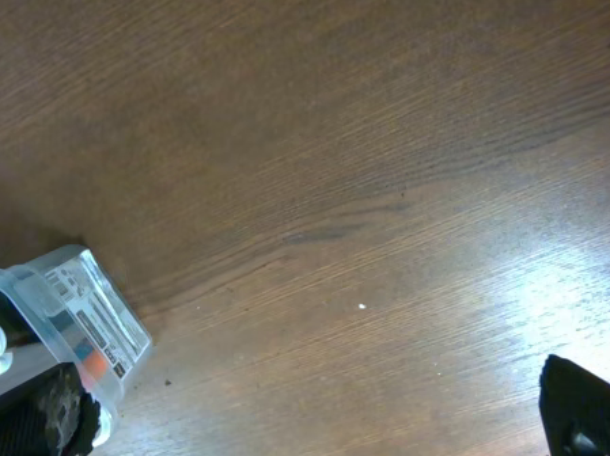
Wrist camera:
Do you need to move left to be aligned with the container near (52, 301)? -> yes
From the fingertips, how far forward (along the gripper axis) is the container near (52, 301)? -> Approximately 16.1cm.
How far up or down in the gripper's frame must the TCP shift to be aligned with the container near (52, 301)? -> 8.9cm down.
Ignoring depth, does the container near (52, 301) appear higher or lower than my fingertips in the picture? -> Higher.
